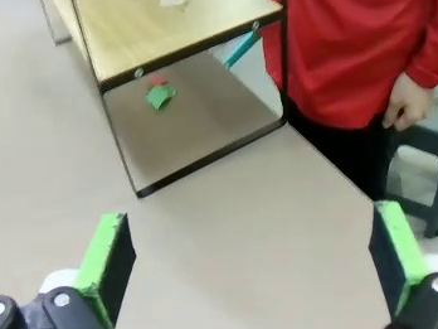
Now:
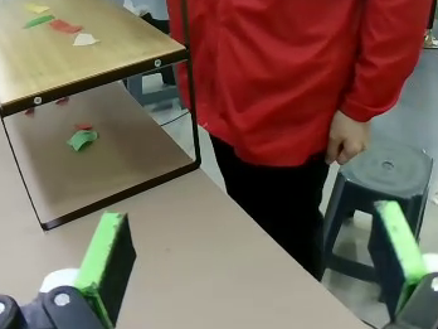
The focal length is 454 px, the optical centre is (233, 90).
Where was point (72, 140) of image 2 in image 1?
[150, 97]
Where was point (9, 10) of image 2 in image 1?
out of view
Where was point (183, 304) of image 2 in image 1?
[294, 269]
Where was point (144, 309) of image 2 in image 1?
[256, 277]
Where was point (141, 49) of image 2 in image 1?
[236, 10]
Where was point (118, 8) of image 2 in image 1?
out of view
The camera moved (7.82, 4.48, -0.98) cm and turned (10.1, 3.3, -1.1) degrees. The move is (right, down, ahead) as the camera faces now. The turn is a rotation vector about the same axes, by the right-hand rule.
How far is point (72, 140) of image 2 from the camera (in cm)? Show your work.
Match in image 1: (150, 97)
Lens distortion: too large to triangulate
Estimated depth ≈ 61.6 cm
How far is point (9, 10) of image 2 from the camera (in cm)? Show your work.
Match in image 1: out of view, so can't triangulate
Estimated depth ≈ 65.1 cm
